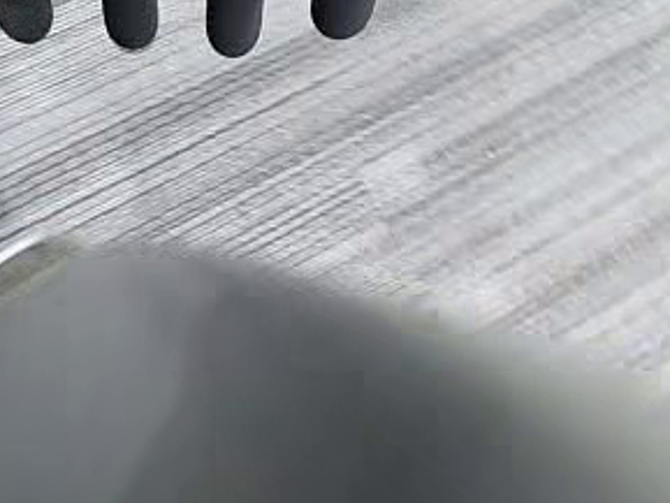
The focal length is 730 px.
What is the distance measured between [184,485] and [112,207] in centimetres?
39.6

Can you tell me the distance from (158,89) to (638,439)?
42.5 cm

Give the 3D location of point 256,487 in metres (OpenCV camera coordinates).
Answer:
(-0.009, 0.028, 0.087)

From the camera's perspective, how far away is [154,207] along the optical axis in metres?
0.467

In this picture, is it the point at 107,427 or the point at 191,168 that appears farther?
the point at 191,168

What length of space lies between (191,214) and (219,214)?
1.9 cm

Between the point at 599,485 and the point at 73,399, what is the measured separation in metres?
0.066

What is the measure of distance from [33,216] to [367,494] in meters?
0.401

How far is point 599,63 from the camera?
0.583m

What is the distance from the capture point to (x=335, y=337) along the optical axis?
107 millimetres

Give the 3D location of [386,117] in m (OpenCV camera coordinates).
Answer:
(0.034, -0.095, 0.530)

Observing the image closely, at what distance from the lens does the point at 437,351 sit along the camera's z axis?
11.3cm

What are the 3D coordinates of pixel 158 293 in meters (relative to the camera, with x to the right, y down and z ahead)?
(-0.026, 0.006, 0.106)

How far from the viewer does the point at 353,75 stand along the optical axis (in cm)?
52.9

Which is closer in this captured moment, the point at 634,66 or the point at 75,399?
the point at 75,399

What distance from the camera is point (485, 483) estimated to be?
0.094m

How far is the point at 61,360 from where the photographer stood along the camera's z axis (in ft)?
0.308

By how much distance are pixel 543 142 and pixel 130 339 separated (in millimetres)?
501

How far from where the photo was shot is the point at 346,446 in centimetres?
9.4

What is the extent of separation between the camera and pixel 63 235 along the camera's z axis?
0.442 m

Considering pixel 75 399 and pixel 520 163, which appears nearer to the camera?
pixel 75 399
